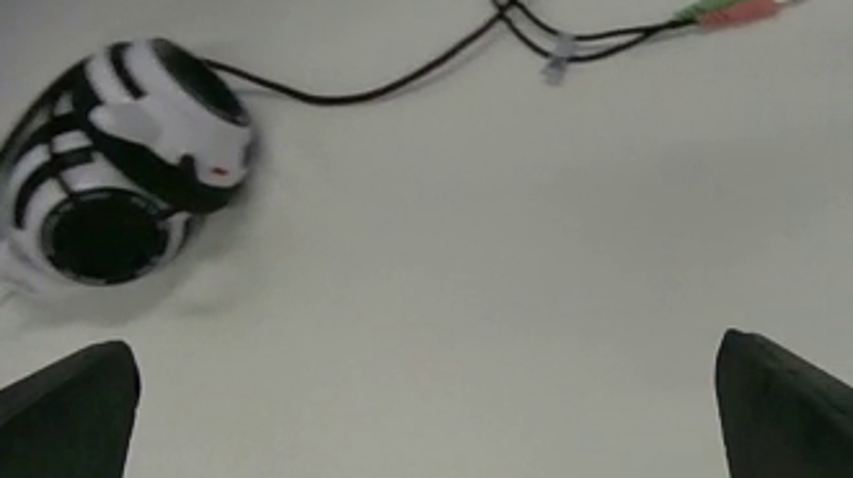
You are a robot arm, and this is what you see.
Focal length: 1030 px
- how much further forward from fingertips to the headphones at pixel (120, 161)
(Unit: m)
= 0.268
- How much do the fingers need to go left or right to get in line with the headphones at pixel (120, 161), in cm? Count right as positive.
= -16.0
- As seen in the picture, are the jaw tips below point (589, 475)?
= no
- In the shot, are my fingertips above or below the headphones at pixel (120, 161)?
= below
